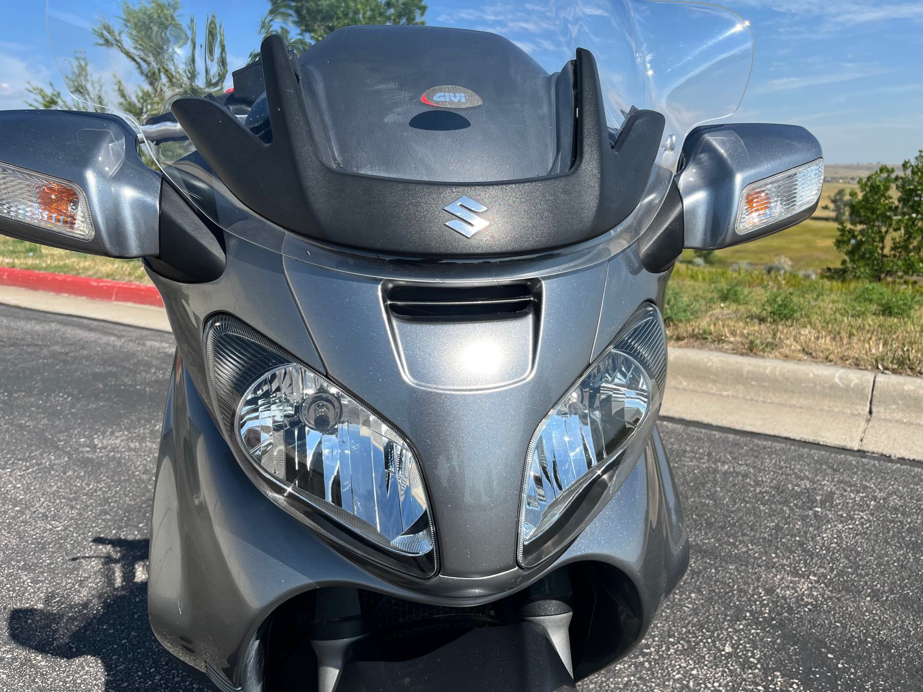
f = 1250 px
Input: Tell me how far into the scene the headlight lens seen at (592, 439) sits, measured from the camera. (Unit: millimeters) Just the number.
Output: 1133
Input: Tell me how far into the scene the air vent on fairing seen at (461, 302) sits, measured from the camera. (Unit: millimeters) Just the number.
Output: 1085
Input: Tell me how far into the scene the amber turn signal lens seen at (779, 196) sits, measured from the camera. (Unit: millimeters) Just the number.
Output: 1330
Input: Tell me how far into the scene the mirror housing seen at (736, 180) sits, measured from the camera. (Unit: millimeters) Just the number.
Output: 1299
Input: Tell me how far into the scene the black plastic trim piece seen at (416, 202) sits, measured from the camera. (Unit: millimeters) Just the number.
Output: 1073
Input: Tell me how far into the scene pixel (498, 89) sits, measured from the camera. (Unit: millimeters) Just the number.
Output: 1209
